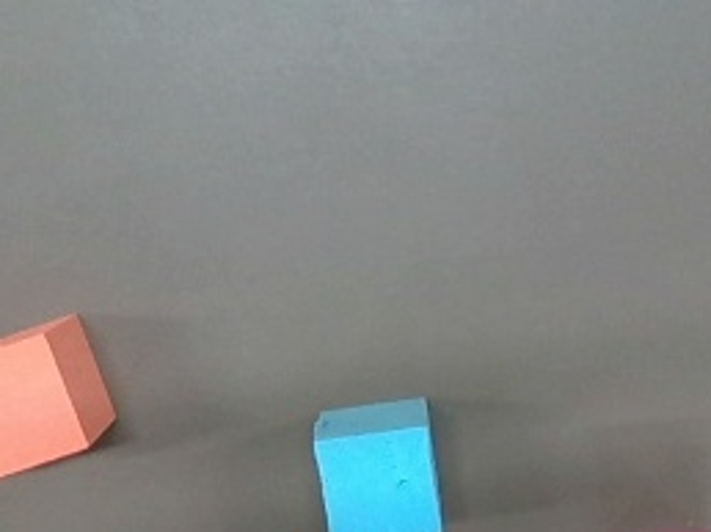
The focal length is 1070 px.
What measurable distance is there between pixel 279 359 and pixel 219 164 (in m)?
0.110

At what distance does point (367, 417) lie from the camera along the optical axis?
0.561m

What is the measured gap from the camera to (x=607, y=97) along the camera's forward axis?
566 mm

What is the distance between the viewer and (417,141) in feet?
1.872

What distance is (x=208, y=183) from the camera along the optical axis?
576 mm

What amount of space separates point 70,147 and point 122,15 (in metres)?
0.074

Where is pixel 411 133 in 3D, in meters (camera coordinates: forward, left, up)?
(0.570, -0.030, 0.068)

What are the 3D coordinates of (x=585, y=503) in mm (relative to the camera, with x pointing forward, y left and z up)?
(593, -130, -135)

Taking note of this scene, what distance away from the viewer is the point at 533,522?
0.595 meters

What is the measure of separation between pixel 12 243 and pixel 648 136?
34.4 centimetres

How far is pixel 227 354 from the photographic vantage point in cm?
58.7

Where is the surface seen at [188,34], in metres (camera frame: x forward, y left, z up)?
(0.566, 0.086, 0.118)

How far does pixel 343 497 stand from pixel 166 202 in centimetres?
18.3

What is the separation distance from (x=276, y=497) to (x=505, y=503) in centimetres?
12.9

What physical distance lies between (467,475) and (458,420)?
0.033m

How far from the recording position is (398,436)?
1.726 ft

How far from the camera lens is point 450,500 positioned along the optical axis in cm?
59.5

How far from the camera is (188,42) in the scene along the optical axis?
56.7cm
